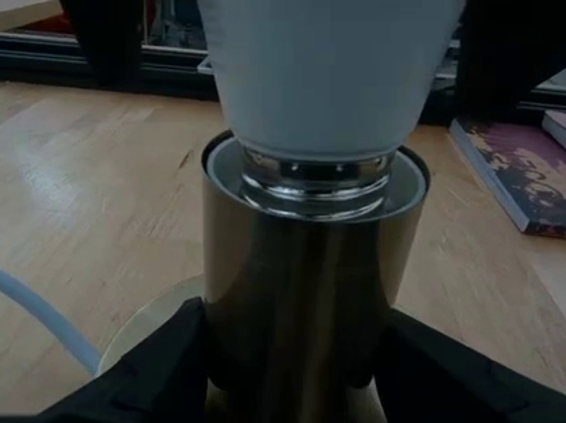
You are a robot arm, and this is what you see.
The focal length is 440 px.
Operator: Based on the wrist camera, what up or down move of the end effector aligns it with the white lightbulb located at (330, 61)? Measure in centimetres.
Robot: Up by 5.8 centimetres
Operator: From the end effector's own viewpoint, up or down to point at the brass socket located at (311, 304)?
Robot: Up
